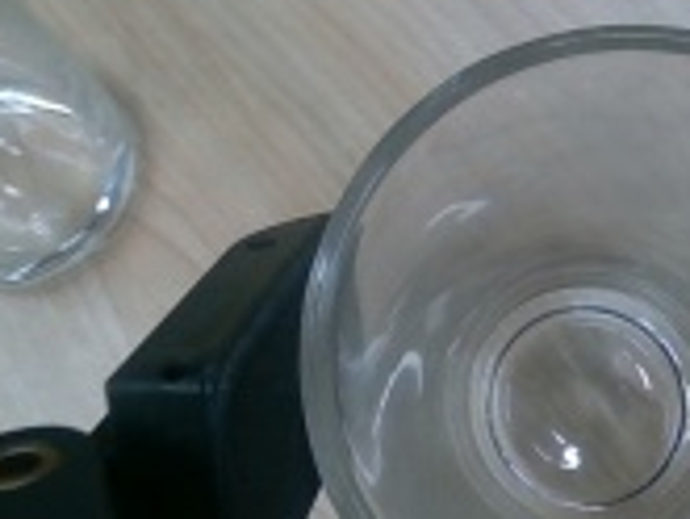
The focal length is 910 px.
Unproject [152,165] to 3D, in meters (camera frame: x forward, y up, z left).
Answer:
(0.237, 0.023, 0.046)

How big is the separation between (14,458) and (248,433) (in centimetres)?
1.7

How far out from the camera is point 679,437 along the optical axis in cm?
17.0

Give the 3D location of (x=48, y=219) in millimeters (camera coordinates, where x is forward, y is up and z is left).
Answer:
(219, 9, 64)

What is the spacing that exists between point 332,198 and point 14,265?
2.83 inches

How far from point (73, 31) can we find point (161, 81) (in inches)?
1.09

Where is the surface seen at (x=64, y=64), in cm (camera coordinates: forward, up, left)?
(21.8, 4.4, 6.1)

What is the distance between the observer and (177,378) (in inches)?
2.91

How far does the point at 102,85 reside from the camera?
0.792 ft

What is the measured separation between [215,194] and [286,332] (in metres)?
0.147

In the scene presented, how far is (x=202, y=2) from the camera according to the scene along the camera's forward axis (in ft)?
0.806

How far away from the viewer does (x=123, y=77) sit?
244 millimetres

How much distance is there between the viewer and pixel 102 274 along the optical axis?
23.2 centimetres

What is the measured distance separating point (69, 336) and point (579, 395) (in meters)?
0.121

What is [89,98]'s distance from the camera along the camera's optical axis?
8.90 inches

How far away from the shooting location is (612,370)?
17.8 cm

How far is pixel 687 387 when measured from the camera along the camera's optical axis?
0.169 meters
